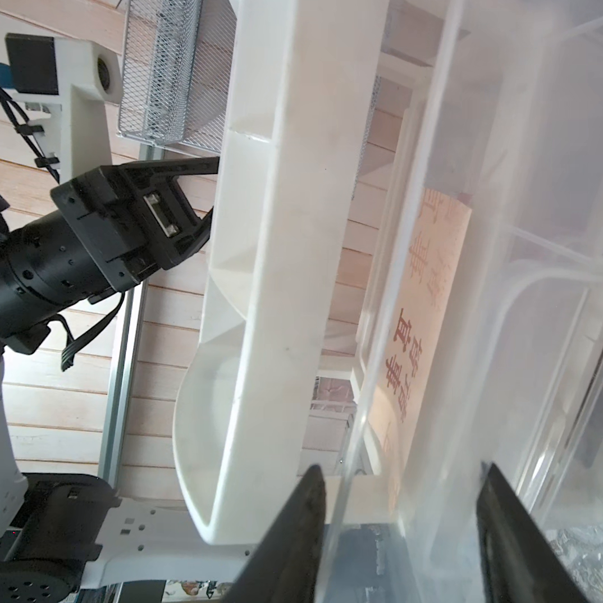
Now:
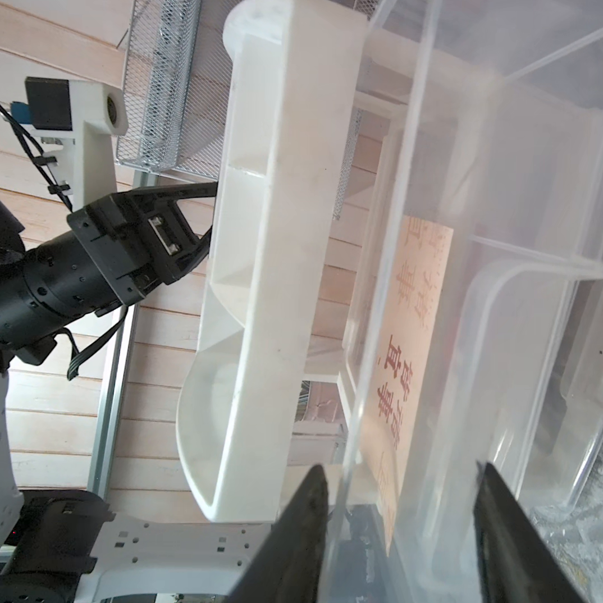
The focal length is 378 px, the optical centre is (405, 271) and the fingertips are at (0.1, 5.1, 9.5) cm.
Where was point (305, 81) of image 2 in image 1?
[319, 27]
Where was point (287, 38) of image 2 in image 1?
out of view
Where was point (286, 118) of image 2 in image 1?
[295, 69]
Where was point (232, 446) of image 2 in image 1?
[231, 459]
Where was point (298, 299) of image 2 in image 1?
[309, 287]
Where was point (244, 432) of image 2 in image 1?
[245, 442]
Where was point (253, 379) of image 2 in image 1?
[255, 382]
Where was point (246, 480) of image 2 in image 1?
[246, 497]
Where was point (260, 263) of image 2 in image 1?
[265, 243]
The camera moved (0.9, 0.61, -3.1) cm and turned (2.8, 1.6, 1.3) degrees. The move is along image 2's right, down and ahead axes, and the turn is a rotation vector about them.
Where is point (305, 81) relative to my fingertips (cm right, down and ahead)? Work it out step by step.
In image 1: (319, 27)
Lens distortion: small
Without the rotation = (319, 27) rotated by (-2.8, -1.6, -1.3) degrees = (305, 53)
Shift in y = 53 - 81 = -28 px
Pixels from centre = 53 - 271 = -218 px
Depth = (focal length * move down - pixels from centre * move ahead) / shift = (378 * 0.61 - (-218) * (-3.1)) / (-28) = (230.58 - 675.8) / (-28) = -445.22 / (-28) = 15.9 cm
Right of the camera ≈ -4.2 cm
Down from the camera ≈ -7.5 cm
Offset = (right, down, depth) - fingertips = (-4.2, -7.5, 15.9) - (0.1, 5.1, 9.5) = (-4.3, -12.6, 6.4) cm
Between the fingers? no
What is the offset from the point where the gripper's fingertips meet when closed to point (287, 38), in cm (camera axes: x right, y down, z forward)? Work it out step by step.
In image 1: out of view, so can't triangulate
Depth ≈ 15.4 cm
Right of the camera ≈ -4.8 cm
Down from the camera ≈ -8.9 cm
Offset = (right, down, depth) - fingertips = (-4.8, -8.9, 15.4) - (0.1, 5.1, 9.5) = (-4.9, -14.0, 5.9) cm
Between the fingers? no
